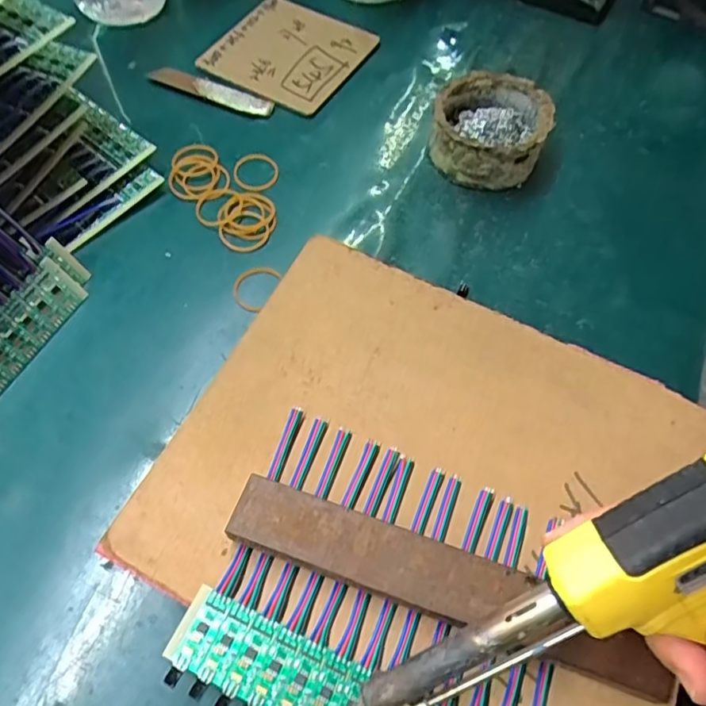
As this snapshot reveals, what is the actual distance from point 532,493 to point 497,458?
0.024m

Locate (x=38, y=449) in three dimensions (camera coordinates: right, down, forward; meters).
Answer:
(-0.169, 0.052, 0.312)

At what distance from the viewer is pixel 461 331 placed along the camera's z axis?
13.34 inches

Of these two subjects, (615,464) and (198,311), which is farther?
(198,311)

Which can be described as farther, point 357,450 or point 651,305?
point 651,305

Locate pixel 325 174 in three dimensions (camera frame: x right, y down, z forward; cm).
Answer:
(-2.0, -13.2, 42.9)

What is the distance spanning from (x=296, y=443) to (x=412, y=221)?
0.614 ft

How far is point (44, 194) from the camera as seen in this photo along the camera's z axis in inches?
14.79

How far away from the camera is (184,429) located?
12.01 inches

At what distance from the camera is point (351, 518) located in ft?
0.875

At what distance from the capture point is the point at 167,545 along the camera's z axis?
0.905ft

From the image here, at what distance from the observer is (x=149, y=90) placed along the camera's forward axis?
0.467m

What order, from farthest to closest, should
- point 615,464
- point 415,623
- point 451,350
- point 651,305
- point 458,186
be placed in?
point 458,186, point 651,305, point 451,350, point 615,464, point 415,623

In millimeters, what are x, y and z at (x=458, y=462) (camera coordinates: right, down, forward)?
(55, 56, 299)

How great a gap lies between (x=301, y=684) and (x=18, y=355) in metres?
0.238

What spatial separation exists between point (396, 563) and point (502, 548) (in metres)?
0.061

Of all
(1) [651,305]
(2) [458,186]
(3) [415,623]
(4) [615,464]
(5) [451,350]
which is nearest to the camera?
(3) [415,623]

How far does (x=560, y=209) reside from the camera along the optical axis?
417 mm

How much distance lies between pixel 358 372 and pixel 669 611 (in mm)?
183

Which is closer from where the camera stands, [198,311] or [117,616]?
[117,616]

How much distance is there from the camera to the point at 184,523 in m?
0.281

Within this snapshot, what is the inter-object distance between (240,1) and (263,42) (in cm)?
10.0

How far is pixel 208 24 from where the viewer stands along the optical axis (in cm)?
59.8
